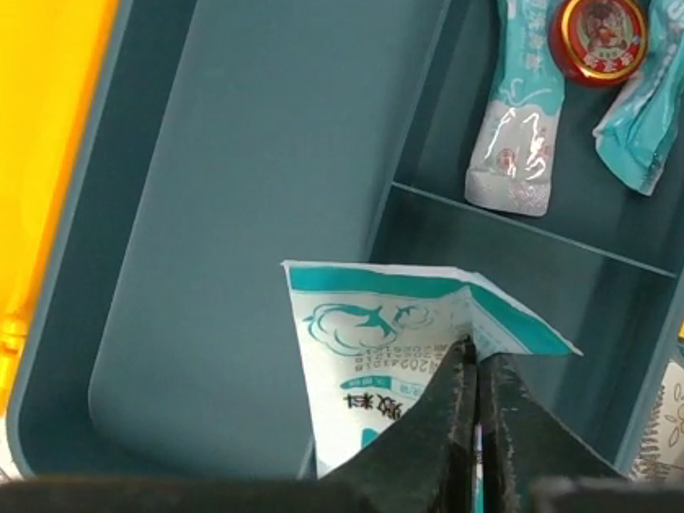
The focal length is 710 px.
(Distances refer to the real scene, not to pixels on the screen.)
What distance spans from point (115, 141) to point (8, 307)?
0.069 meters

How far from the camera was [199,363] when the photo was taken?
215mm

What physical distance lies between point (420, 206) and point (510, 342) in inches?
2.59

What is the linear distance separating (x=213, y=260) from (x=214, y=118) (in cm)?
4.0

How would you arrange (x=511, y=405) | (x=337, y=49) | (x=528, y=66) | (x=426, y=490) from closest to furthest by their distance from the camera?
(x=426, y=490), (x=511, y=405), (x=528, y=66), (x=337, y=49)

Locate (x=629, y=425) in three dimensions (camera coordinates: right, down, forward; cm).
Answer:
(7.2, 4.3, 16.8)

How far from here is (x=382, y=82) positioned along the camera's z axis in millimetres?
197

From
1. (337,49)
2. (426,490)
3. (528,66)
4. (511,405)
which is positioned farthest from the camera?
(337,49)

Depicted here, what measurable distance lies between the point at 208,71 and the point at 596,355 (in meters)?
0.134

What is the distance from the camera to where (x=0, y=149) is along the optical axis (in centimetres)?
24.5

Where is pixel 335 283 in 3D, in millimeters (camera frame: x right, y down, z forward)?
(-1, 5, 135)

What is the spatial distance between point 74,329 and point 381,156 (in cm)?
9.6

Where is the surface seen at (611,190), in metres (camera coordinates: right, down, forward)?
(0.072, -0.018, 0.182)

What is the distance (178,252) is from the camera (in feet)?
0.701

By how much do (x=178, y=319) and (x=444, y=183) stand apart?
86 mm

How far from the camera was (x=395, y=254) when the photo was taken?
200 mm

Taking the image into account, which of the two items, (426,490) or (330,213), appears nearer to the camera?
(426,490)

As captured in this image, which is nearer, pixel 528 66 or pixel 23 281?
pixel 528 66

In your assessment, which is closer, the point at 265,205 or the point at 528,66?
the point at 528,66

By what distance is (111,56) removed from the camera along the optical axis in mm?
191

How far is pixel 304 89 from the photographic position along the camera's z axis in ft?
0.665

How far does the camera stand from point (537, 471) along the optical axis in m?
0.078

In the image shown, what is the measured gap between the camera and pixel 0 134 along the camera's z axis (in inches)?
9.66
